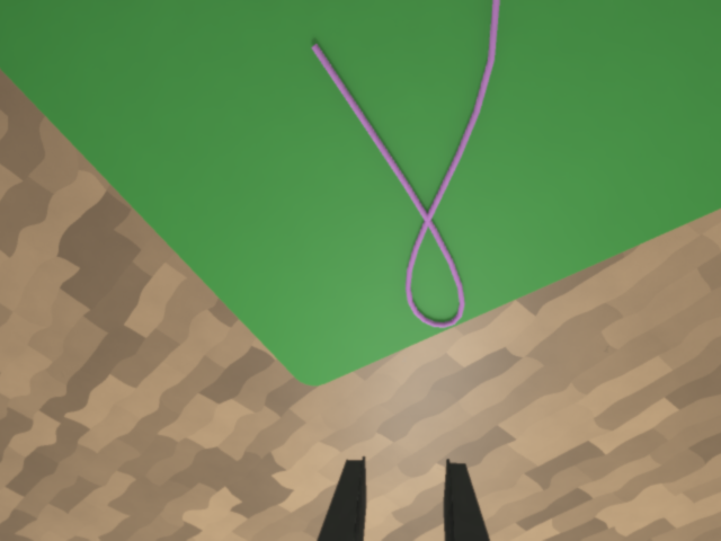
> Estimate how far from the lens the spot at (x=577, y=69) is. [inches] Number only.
11
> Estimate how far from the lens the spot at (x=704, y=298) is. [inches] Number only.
14
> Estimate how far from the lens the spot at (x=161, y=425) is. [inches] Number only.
19
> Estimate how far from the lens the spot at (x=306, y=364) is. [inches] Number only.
17
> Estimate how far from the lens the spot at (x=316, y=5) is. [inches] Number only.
11
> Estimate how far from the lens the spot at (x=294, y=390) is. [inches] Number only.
17
